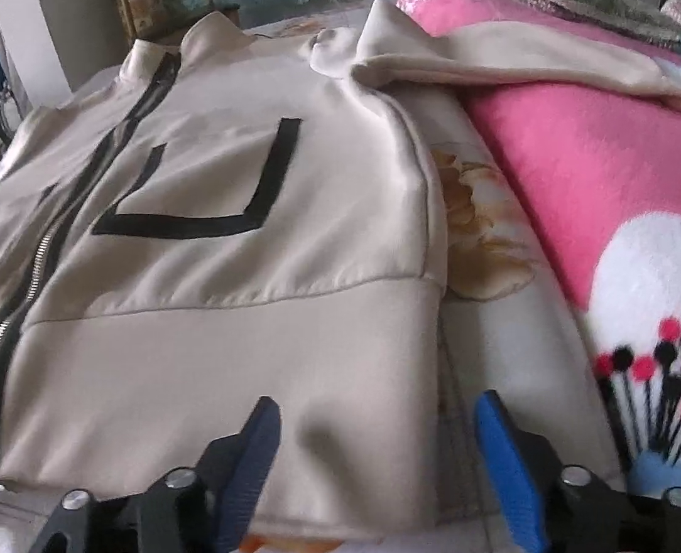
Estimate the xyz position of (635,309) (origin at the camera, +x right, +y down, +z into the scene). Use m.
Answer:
(0.126, 0.012, 0.130)

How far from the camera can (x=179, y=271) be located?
0.626 ft

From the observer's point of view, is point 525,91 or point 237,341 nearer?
point 237,341

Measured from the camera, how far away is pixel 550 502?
6.0 centimetres

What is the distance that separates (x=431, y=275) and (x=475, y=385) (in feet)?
0.141

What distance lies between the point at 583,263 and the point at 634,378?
0.063 meters

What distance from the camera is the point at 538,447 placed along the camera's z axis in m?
0.076

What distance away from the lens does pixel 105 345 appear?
6.40 inches

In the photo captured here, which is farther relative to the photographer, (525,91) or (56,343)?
(525,91)

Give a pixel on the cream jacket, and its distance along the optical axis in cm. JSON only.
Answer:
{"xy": [230, 294], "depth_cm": 17.6}

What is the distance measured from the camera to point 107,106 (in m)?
0.391

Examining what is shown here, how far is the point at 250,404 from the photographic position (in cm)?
13.7

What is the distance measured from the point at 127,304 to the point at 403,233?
142 mm

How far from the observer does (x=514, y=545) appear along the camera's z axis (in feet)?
0.291

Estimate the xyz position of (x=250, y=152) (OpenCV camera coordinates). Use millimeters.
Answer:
(-61, -84, 247)

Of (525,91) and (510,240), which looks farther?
(525,91)

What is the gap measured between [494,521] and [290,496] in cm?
6.7

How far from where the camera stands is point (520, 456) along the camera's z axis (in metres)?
0.074

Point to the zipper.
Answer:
(9, 326)
